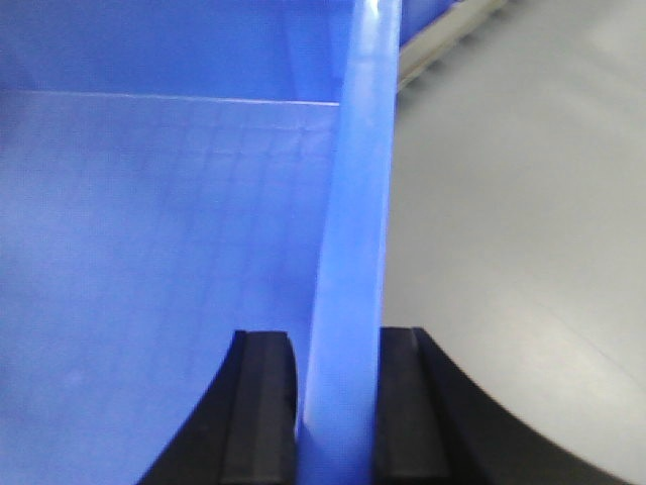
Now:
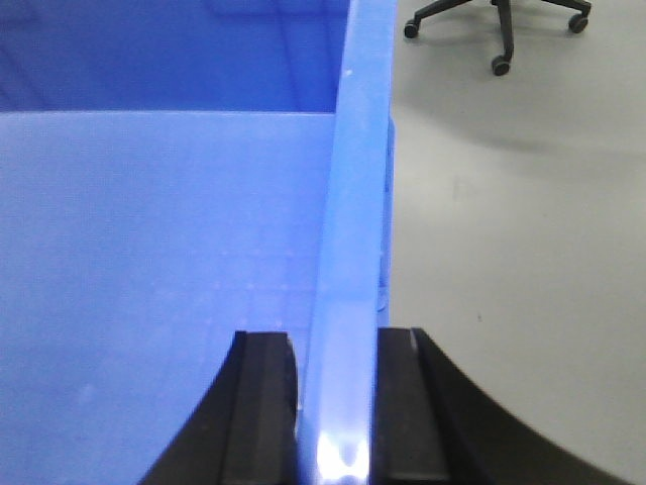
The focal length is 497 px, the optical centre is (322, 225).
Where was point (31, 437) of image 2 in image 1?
[11, 413]
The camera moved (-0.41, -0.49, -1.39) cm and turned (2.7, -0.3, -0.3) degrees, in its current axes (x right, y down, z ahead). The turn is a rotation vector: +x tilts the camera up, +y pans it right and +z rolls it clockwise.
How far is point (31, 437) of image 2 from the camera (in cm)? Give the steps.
Same point in image 1: (11, 413)
Lens distortion: small
Corrected for the turn = (11, 413) rotated by (-2.7, 0.3, 0.3) degrees = (8, 438)
Disparity in x = 8 − 31 = -23 px
Pixels from centre = 8 − 322 = -314 px
Depth = (focal length × move right − pixels from centre × move ahead) ÷ disparity = (497 × (-0.41) − (-314) × (-1.39)) ÷ (-23) = (-203.77 − 436.46) ÷ (-23) = -640.23 ÷ (-23) = 27.8 cm
